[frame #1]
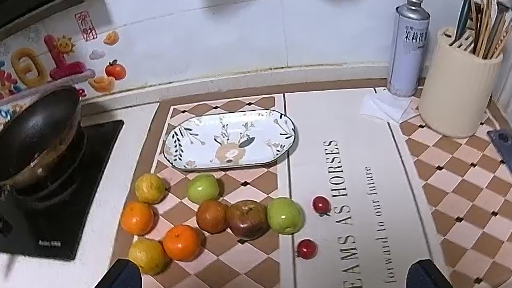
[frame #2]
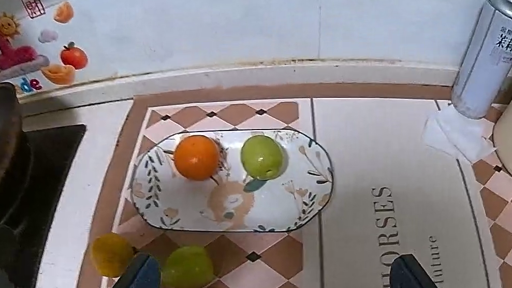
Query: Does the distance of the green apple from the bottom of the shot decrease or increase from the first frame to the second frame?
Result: Increase
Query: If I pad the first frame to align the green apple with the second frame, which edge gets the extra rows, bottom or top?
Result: Bottom
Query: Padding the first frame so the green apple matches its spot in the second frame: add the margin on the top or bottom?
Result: Bottom
